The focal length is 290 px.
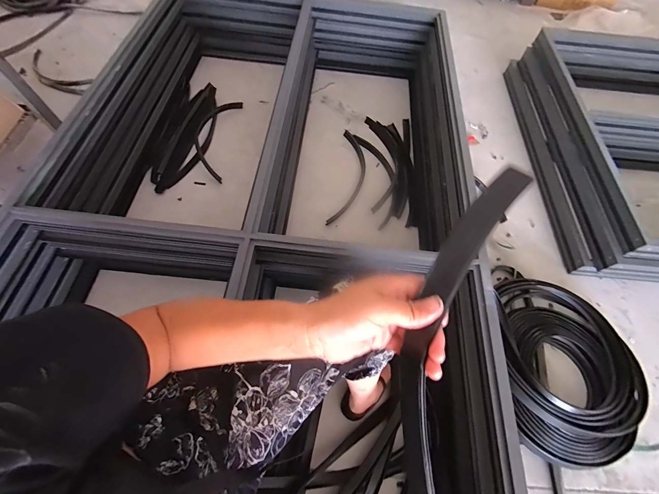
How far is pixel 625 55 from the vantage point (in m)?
1.394

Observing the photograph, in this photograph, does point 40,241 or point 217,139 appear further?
point 217,139

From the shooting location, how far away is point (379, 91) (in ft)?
4.790

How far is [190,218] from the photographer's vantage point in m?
1.072

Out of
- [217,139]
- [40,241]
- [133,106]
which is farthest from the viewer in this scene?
[217,139]

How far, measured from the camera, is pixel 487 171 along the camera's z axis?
1315 millimetres

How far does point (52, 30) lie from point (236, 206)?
64.39 inches

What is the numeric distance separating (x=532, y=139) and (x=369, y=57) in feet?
2.861

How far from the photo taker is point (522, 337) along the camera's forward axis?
2.921ft

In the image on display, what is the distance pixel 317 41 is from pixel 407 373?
4.682 feet

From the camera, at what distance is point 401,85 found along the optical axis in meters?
1.487

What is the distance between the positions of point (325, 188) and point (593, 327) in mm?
1039

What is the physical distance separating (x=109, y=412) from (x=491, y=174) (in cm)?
148.2

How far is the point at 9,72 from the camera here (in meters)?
0.984

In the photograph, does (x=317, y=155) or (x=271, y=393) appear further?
(x=317, y=155)

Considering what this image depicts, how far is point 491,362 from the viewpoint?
62.9 cm

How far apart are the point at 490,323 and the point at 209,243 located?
0.707m

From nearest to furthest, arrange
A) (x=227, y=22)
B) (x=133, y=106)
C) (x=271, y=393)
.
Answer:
1. (x=271, y=393)
2. (x=133, y=106)
3. (x=227, y=22)

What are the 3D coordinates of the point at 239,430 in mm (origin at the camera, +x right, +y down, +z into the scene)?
(-125, 254, 399)

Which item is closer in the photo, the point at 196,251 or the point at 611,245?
the point at 196,251

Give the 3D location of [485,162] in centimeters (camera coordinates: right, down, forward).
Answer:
(71.2, -38.5, 131.6)

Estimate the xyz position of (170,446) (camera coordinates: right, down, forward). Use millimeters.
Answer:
(-195, 246, 355)

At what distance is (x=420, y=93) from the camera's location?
1.342m
